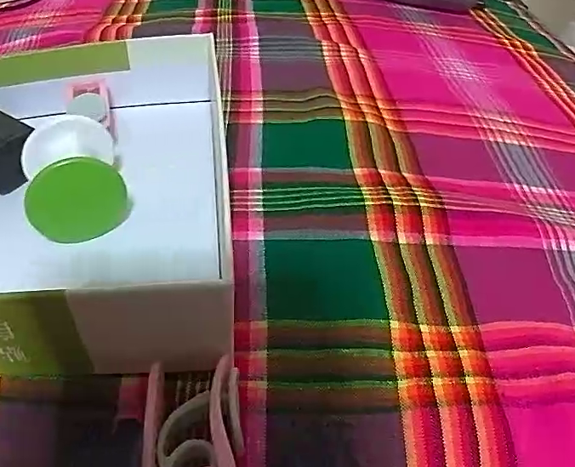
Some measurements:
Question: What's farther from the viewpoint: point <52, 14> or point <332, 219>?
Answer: point <52, 14>

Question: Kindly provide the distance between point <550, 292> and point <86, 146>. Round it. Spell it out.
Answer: seventeen centimetres

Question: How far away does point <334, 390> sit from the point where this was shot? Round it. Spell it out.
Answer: fourteen centimetres

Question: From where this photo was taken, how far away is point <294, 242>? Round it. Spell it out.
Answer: eighteen centimetres

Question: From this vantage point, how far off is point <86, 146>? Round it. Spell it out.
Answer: sixteen centimetres

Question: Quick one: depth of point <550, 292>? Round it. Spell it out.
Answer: seventeen centimetres

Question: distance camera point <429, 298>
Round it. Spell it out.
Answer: sixteen centimetres

